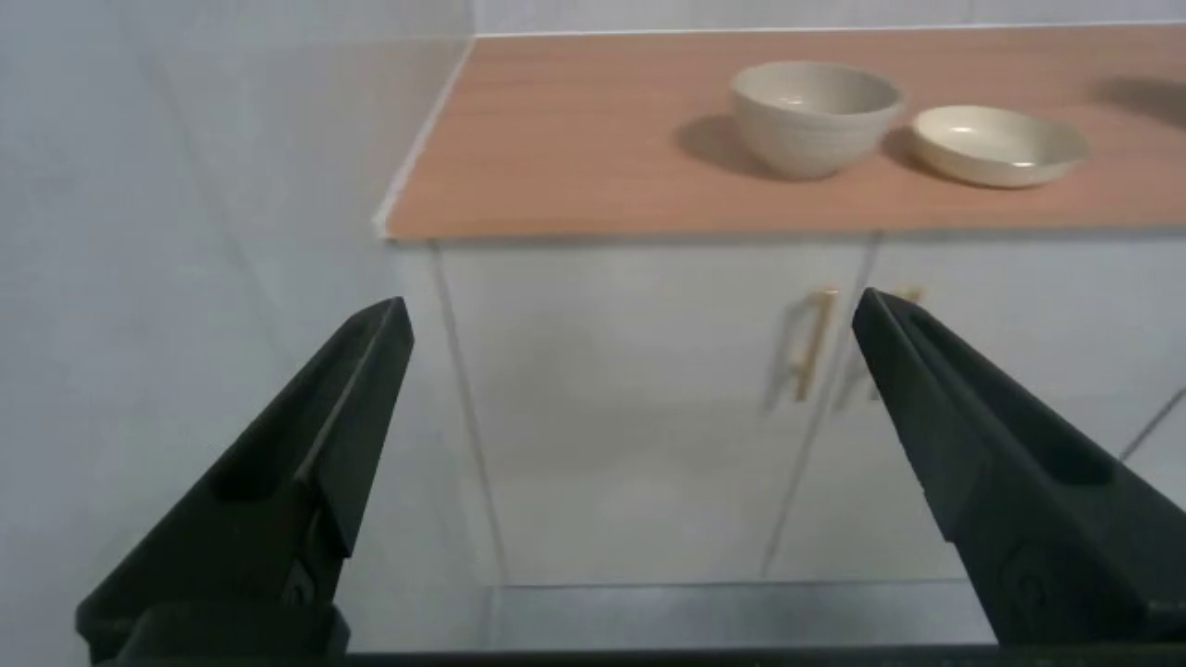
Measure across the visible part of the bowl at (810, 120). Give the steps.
Actual span: about 12.7 cm
Edges: (736, 120), (892, 120)
Apparent span = 892 - 736 = 156 px
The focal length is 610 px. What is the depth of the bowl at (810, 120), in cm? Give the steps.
Distance from the camera = focal length * actual span / apparent span = 610 * 12.7 / 156 = 49.7 cm
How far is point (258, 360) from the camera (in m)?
0.32
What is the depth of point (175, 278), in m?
0.26
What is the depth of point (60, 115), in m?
0.20
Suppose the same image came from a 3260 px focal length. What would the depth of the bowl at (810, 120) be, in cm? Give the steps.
Distance from the camera = focal length * actual span / apparent span = 3260 * 12.7 / 156 = 265.4 cm
